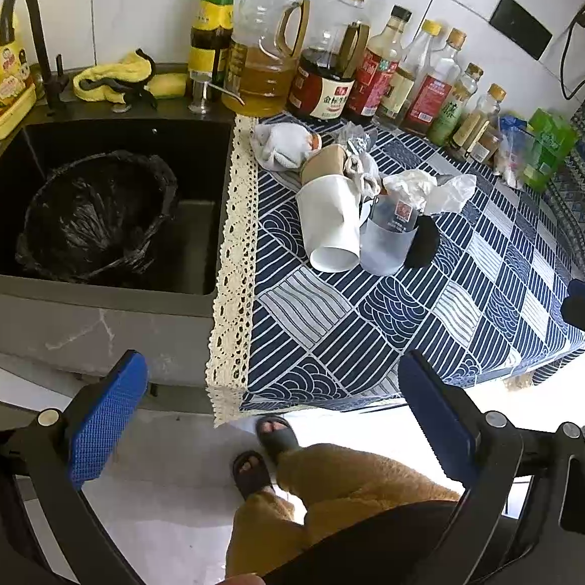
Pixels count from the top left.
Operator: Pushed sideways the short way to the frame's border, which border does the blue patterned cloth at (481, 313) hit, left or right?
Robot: Right
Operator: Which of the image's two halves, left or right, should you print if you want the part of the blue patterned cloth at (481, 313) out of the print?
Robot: Left
